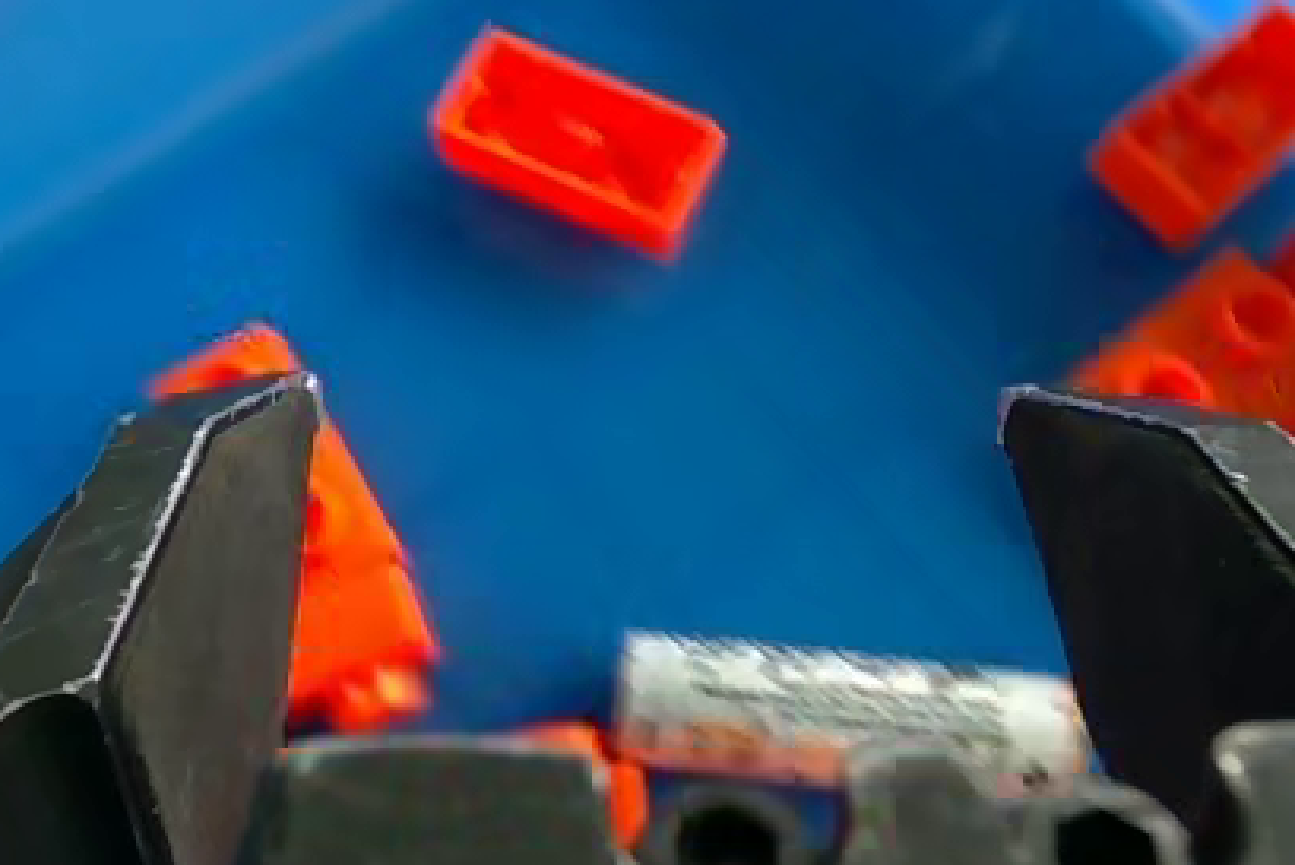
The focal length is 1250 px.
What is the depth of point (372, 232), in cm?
17.5
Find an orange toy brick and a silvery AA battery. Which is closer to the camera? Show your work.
Orange toy brick: at (1207, 137), depth ≈ 17.0 cm
Silvery AA battery: at (707, 701), depth ≈ 14.0 cm
Depths: 14.0 < 17.0
Closer to the camera: silvery AA battery
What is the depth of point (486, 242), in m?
0.176
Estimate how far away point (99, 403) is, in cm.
16.5
